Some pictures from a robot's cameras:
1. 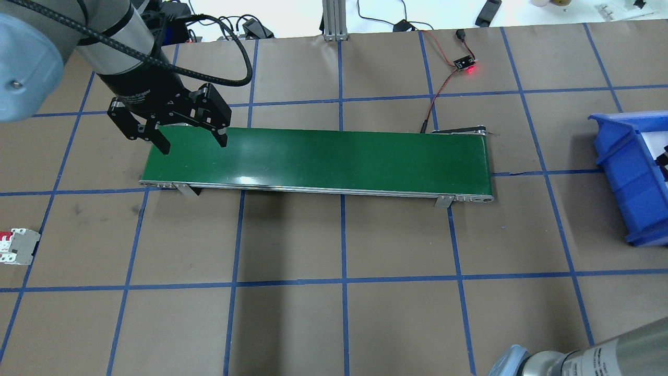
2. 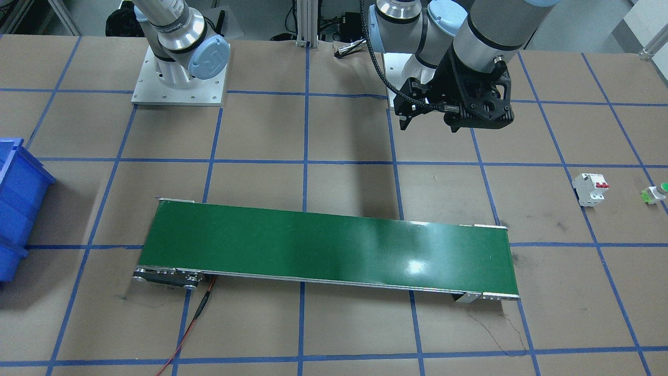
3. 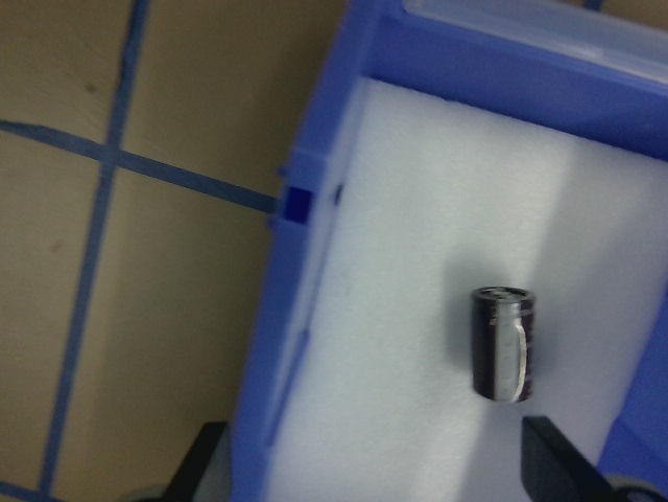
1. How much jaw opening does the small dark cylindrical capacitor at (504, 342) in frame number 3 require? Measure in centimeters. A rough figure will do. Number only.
3
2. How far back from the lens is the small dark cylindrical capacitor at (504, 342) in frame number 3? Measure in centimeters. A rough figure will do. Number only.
25
